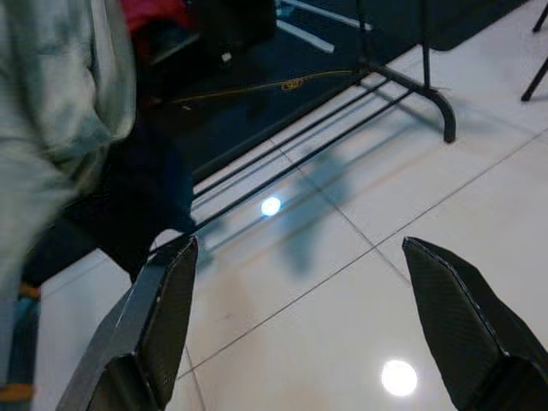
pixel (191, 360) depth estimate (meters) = 0.88
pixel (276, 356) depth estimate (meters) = 0.81
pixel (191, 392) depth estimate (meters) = 0.82
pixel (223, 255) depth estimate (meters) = 1.08
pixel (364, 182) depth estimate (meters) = 1.04
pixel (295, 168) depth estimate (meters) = 1.21
